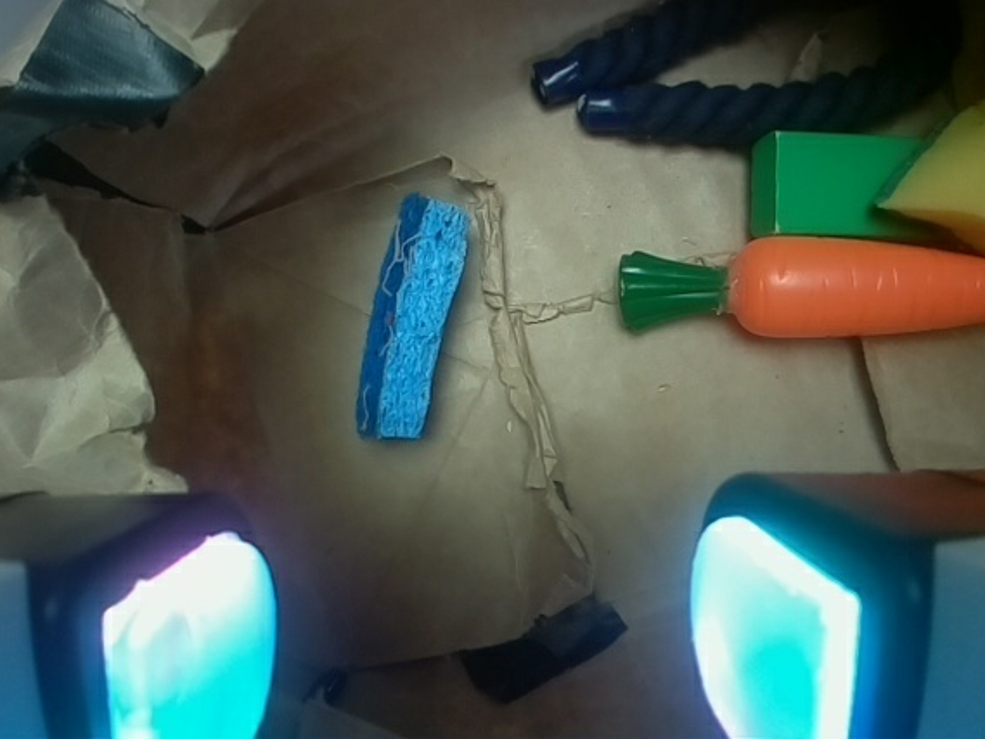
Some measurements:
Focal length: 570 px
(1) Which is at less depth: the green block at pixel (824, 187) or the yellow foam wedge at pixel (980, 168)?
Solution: the yellow foam wedge
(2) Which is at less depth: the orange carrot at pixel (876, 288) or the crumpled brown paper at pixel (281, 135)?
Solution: the orange carrot
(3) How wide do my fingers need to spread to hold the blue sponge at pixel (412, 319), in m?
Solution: about 0.021 meters
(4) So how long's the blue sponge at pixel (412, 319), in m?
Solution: about 0.069 meters
